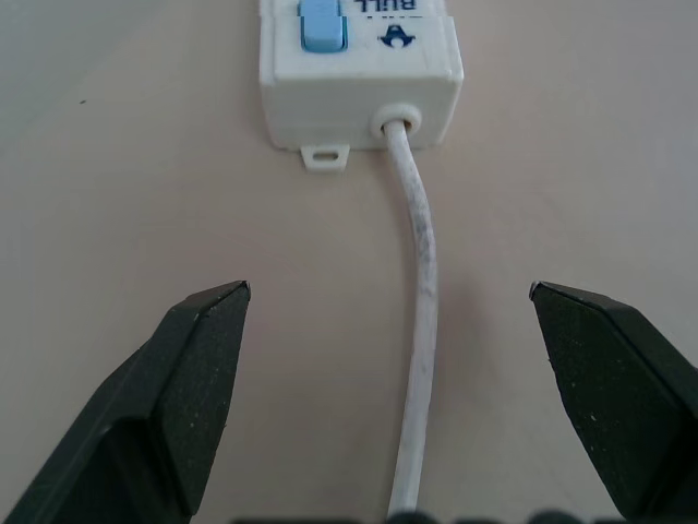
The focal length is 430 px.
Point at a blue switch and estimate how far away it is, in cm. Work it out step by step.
Pixel: (323, 24)
Opposite edges: (301, 26), (346, 26)
Size in pixels = 346 - 301 = 45 px
True size: about 1.3 cm
Depth = focal length * true size / size in pixels = 430 * 1.3 / 45 = 12.4 cm
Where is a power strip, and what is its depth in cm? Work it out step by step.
Pixel: (350, 66)
Opposite edges: (261, 85), (460, 85)
Size in pixels = 460 - 261 = 199 px
True size: about 5.9 cm
Depth = focal length * true size / size in pixels = 430 * 5.9 / 199 = 12.7 cm
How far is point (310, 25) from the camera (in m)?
0.128
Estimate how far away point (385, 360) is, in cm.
11.8
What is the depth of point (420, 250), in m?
0.128
